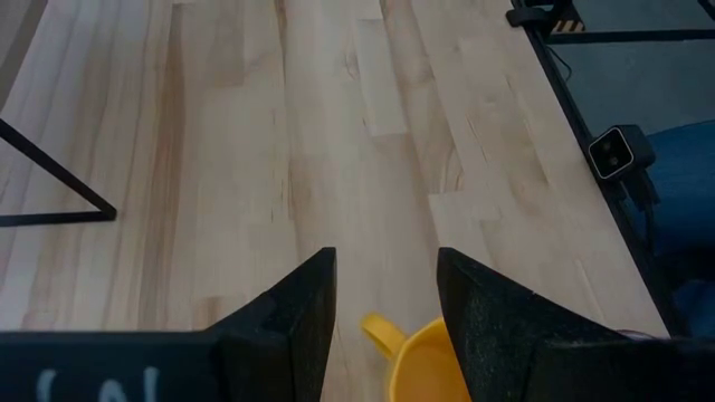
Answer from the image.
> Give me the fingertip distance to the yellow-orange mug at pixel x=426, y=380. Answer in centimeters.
Approximately 22.7 cm
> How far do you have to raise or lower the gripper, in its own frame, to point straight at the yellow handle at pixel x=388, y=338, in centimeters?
10.9 cm down
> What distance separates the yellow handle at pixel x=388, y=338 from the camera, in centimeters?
Approximately 23.8 cm
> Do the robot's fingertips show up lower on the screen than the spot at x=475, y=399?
No
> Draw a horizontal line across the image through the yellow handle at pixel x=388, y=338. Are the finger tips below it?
No
